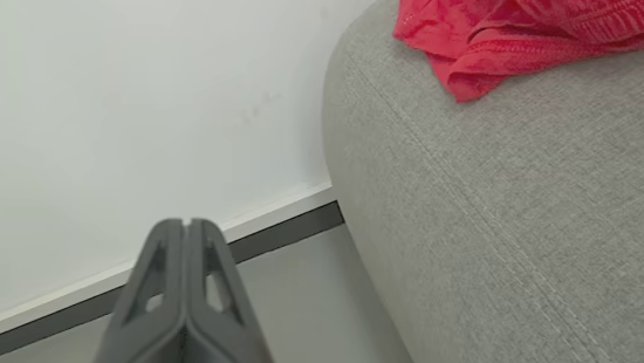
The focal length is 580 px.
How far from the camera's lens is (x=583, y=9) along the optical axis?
274 millimetres

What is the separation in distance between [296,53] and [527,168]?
1.295ft

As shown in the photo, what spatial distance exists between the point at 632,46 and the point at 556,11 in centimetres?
3.8

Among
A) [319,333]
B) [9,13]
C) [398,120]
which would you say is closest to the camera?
[398,120]

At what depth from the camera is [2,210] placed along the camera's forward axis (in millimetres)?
636

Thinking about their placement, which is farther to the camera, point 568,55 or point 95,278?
point 95,278

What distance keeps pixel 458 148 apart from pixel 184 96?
38.6 centimetres

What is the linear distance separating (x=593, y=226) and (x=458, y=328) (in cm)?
8.0

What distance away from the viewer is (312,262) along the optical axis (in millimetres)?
750

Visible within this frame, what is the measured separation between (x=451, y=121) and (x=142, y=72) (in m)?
0.381

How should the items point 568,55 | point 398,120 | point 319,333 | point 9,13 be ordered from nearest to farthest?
point 568,55 < point 398,120 < point 9,13 < point 319,333

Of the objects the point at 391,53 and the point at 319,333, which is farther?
the point at 319,333

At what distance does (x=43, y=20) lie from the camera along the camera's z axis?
53.5 centimetres

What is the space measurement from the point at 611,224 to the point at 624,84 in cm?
7.4

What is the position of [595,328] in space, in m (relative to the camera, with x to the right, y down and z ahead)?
(0.098, 0.054, 0.230)

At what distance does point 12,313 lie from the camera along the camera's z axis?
71.9 cm

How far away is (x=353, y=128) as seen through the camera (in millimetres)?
419

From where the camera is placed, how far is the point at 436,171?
32.5 cm

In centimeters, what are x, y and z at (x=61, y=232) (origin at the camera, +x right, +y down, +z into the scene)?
(-33.1, 6.4, 67.7)

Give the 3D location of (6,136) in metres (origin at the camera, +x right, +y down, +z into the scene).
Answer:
(-0.354, -0.053, 0.587)

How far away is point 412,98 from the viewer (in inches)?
14.36

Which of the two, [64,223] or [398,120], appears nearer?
[398,120]

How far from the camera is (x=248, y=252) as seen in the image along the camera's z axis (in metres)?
0.759
